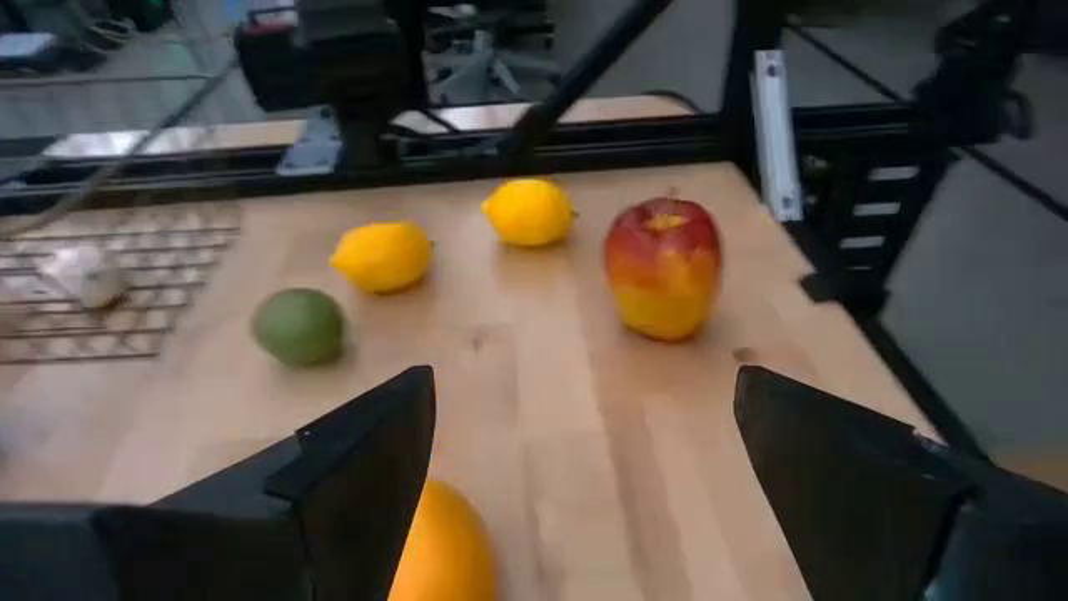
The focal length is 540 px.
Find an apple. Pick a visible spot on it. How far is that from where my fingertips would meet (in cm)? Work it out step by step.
Where the fingertips would meet: at (588, 400), depth ~ 11.0 cm
Apple: at (661, 242), depth ~ 31.4 cm
Ahead = object depth - fingertip depth = 31.4 - 11.0 = 20.4 cm
Right of the fingertips ~ 6.1 cm
Down from the fingertips ~ -5.6 cm
Straight-line distance = sqrt(ahead**2 + right**2 + down**2) = sqrt(20.4**2 + 6.1**2 + (-5.6)**2) = 22.0 cm
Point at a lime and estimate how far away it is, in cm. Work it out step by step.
Pixel: (297, 323)
Edges: (252, 328), (344, 328)
Size in the image = 344 - 252 = 92 px
Physical size ~ 5.6 cm
Depth = focal length * physical size / size in the image = 540 * 5.6 / 92 = 32.9 cm
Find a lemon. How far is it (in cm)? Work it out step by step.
Pixel: (528, 211)
Edges: (484, 212), (573, 212)
Size in the image = 573 - 484 = 89 px
Physical size ~ 7.0 cm
Depth = focal length * physical size / size in the image = 540 * 7.0 / 89 = 42.5 cm
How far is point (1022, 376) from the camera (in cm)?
127.2
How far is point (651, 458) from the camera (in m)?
0.294
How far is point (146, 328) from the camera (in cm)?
38.6
